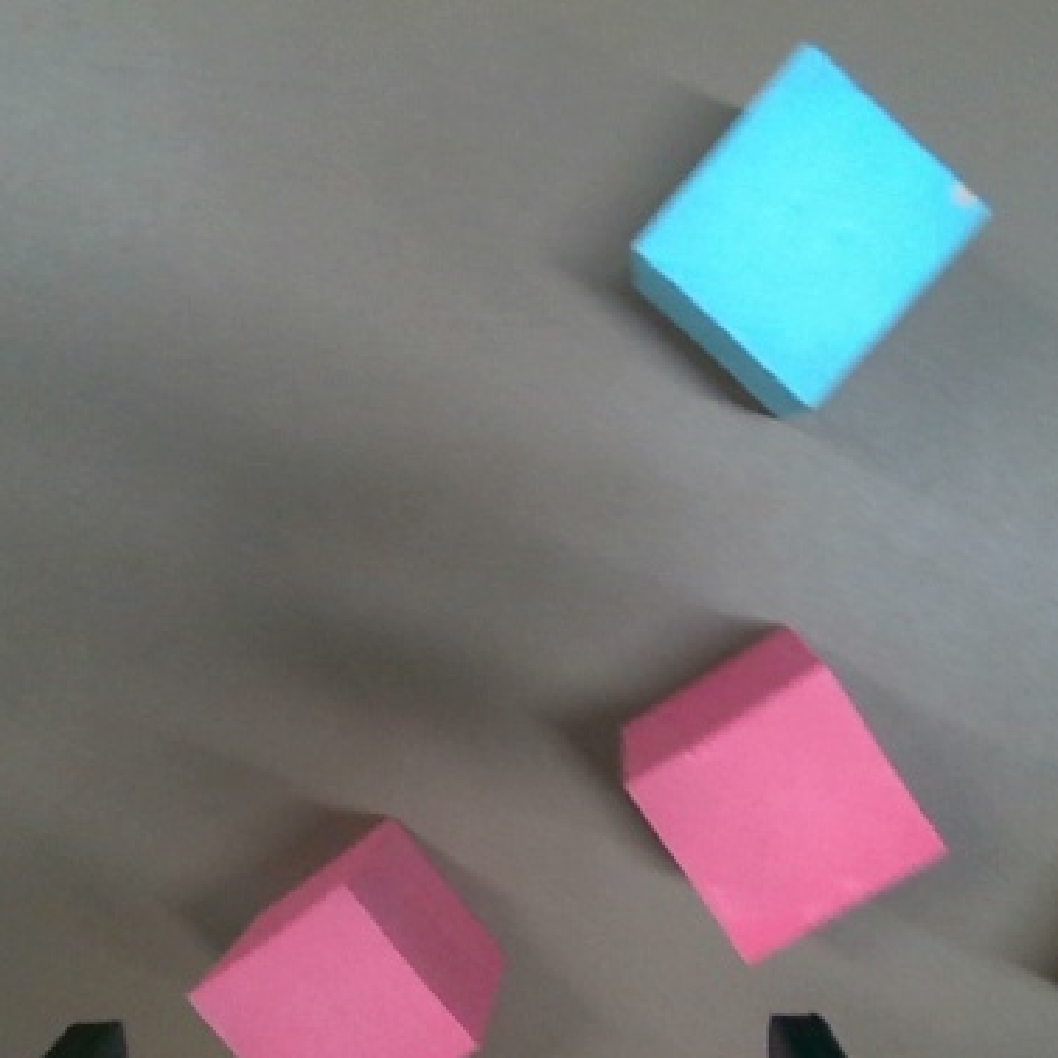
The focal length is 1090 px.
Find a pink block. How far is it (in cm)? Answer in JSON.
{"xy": [756, 770], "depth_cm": 27.5}
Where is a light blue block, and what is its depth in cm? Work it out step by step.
Pixel: (818, 217)
Endpoints: (710, 153), (894, 321)
Size in the image = sqrt((894 - 710)^2 + (321 - 153)^2) = 249 px
Physical size ≈ 5.9 cm
Distance = focal length * physical size / size in the image = 1090 * 5.9 / 249 = 25.8 cm
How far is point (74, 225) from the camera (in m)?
0.329
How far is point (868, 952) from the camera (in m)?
0.340
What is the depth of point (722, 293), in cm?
26.1
